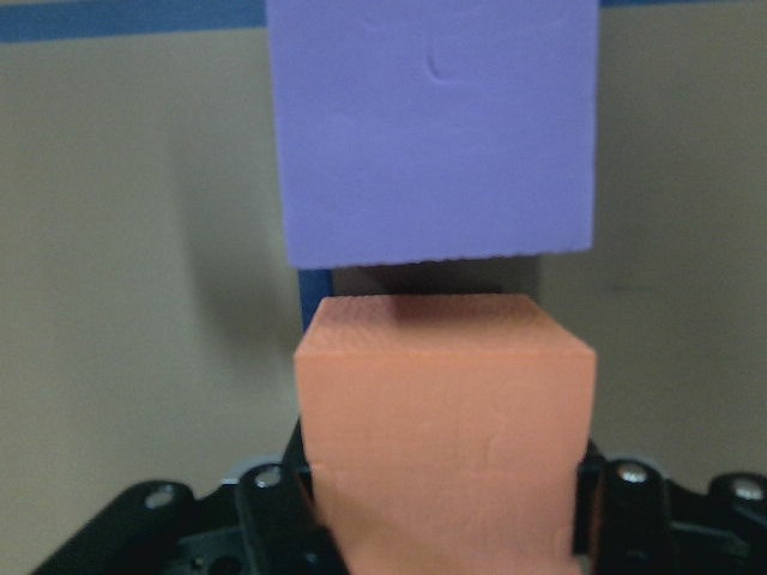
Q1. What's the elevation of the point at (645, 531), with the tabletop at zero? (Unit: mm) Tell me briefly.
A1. The point at (645, 531) is 76 millimeters above the tabletop.

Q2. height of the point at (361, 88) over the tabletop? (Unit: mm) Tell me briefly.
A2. The point at (361, 88) is 61 millimeters above the tabletop.

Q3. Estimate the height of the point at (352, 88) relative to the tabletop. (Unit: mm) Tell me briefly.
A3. Relative to the tabletop, the height of the point at (352, 88) is 61 millimeters.

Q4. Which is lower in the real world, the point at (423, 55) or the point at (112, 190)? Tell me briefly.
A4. Of the point at (423, 55) and the point at (112, 190), the point at (112, 190) is lower.

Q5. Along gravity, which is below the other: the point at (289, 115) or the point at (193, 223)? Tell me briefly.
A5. The one that's lower is the point at (193, 223).

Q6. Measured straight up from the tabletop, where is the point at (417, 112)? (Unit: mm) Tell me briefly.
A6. Relative to the tabletop, the height of the point at (417, 112) is 61 millimeters.

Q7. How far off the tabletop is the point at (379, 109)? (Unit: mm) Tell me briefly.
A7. The point at (379, 109) is 61 millimeters above the tabletop.

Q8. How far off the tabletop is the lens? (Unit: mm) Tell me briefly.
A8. The lens's height over the tabletop is 158 millimeters.

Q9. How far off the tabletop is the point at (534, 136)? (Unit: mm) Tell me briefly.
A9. Measured up from the tabletop, the point at (534, 136) is at 61 millimeters.

